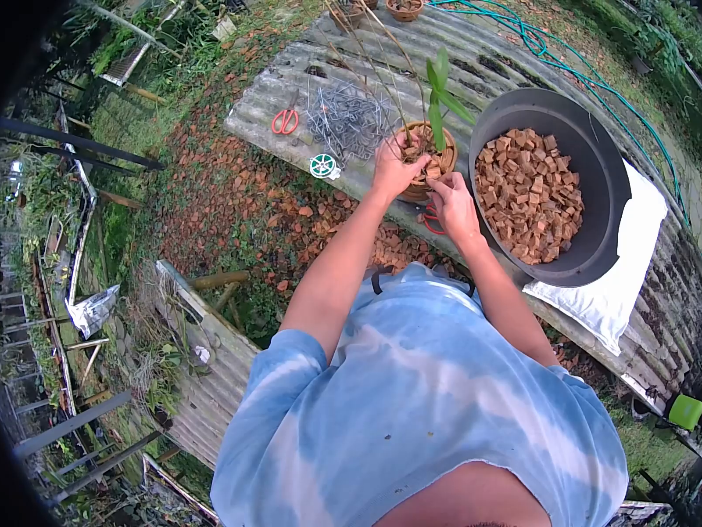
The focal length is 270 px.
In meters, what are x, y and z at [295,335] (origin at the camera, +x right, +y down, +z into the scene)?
(-0.067, 0.085, 0.310)

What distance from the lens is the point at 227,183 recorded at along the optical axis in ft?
4.998

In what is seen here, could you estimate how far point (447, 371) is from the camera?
242mm

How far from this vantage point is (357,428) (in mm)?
181

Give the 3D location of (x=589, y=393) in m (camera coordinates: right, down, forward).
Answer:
(0.275, 0.154, 0.195)

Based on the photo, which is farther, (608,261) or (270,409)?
(608,261)

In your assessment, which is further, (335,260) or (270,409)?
(335,260)

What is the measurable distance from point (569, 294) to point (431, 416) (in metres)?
0.722

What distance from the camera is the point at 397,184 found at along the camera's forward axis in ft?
1.580

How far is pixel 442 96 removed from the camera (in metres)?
0.225

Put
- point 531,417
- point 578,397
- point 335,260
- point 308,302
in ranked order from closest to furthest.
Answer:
point 531,417 → point 578,397 → point 308,302 → point 335,260

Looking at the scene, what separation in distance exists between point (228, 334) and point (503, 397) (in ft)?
3.200

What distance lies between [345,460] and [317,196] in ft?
4.641

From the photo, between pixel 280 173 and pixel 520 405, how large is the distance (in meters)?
1.548

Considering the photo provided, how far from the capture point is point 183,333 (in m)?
0.908

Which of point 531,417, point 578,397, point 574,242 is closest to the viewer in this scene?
point 531,417

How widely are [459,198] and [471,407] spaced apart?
1.216 feet

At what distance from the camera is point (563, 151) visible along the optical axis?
1.785 ft

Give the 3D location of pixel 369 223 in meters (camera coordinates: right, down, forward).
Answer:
(0.030, -0.068, 0.453)

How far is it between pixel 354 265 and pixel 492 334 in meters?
0.228

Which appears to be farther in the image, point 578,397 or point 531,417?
point 578,397

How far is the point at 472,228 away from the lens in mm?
452

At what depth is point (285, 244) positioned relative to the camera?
1494mm
